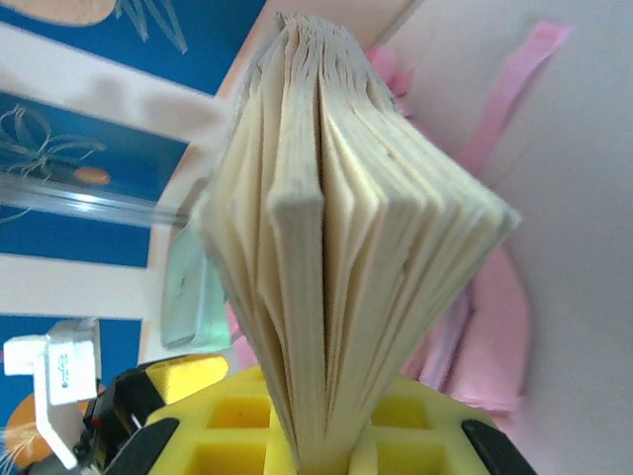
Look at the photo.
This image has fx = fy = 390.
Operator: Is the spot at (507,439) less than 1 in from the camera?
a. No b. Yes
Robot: a
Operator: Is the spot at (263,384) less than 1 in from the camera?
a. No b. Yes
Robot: a
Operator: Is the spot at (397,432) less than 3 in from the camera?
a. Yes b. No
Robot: a
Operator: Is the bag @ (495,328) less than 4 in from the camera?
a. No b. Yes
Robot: a
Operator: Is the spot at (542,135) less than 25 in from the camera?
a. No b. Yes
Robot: b
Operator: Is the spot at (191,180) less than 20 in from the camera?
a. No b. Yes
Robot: a
